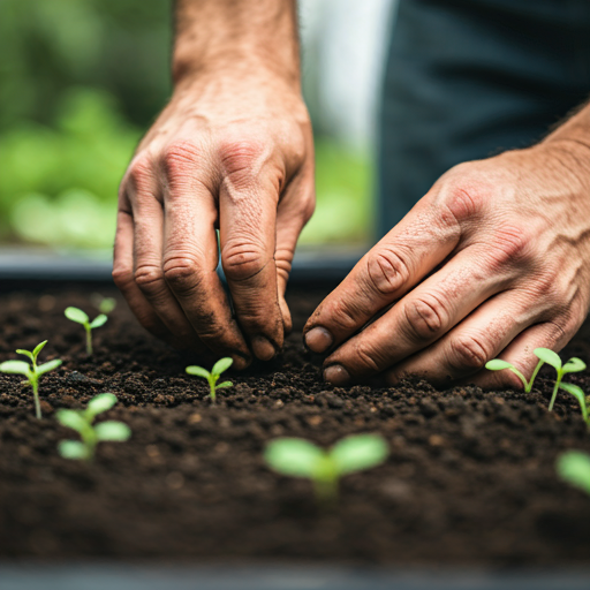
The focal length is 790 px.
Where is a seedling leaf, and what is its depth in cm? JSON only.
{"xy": [358, 453], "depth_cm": 25.0}
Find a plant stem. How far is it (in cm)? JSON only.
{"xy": [36, 398], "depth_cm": 32.1}
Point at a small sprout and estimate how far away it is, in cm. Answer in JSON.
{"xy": [325, 460], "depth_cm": 25.3}
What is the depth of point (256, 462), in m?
0.279
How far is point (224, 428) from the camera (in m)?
0.301
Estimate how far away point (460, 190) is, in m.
0.357
